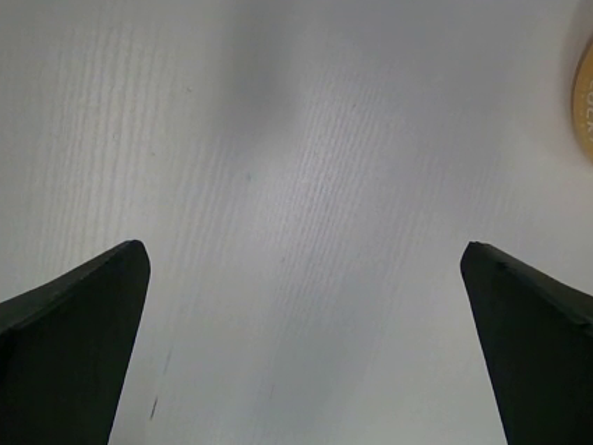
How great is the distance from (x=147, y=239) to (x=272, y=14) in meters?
0.139

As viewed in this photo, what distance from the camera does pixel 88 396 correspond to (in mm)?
113

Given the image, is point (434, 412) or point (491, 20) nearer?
point (491, 20)

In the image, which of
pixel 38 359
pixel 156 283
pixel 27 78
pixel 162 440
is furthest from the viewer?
pixel 162 440

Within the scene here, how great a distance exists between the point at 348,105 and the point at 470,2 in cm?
8.7

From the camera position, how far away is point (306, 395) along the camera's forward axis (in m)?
0.350

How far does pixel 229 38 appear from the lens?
0.277 m

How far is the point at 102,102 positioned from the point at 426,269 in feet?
0.681

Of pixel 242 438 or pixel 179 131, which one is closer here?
pixel 179 131

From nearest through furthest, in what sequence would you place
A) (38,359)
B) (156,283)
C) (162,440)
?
(38,359)
(156,283)
(162,440)

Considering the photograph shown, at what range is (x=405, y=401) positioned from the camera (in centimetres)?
36.0

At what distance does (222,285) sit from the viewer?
320 mm

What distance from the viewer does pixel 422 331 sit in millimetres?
345

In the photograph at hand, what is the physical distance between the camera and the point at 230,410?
34.7 cm

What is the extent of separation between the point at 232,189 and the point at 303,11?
0.335ft

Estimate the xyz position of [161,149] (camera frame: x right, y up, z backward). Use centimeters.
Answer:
(-7.2, 3.9, -29.1)

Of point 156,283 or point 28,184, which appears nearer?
point 28,184

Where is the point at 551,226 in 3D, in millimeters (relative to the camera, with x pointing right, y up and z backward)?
(160, -3, -334)

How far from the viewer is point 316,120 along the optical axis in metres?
0.295

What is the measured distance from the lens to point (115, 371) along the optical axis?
12.9 centimetres

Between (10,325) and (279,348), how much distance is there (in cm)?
25.7

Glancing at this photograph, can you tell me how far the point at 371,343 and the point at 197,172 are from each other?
0.152 meters

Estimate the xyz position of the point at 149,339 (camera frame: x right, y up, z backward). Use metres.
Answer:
(-0.085, -0.068, -0.325)
